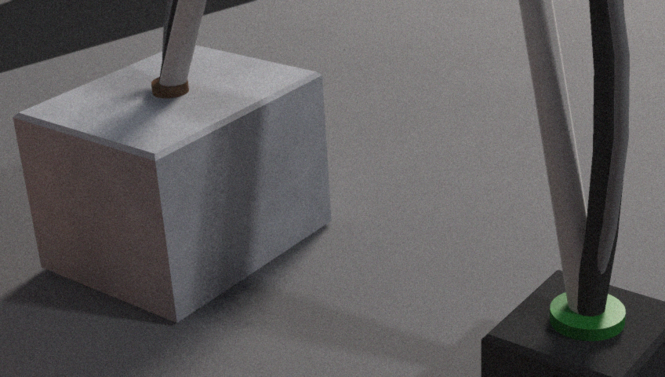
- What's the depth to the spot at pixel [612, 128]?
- Roughly 40.8cm.
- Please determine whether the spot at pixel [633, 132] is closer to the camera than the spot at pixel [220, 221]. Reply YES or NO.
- NO.
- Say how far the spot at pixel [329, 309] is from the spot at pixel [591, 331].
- Roughly 12.9cm.
